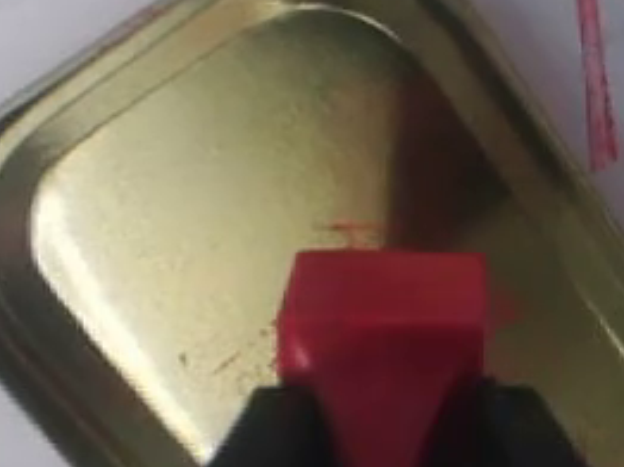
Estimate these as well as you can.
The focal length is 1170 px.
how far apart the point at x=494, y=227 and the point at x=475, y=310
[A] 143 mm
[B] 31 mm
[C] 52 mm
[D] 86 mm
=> [C] 52 mm
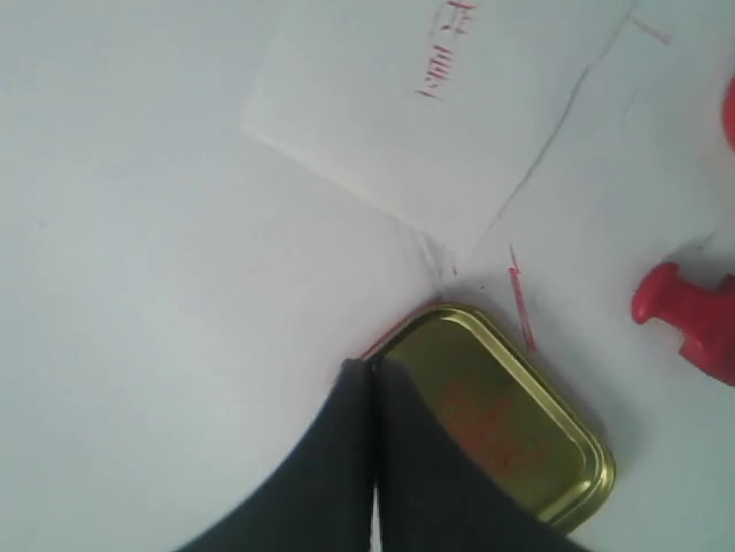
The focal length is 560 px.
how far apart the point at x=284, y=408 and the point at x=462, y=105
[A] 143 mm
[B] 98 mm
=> [A] 143 mm
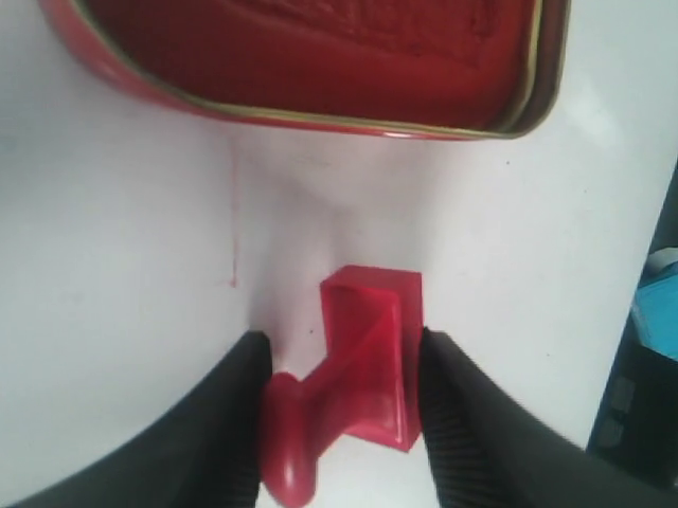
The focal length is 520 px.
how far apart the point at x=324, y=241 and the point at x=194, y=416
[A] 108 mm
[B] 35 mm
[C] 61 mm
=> [C] 61 mm
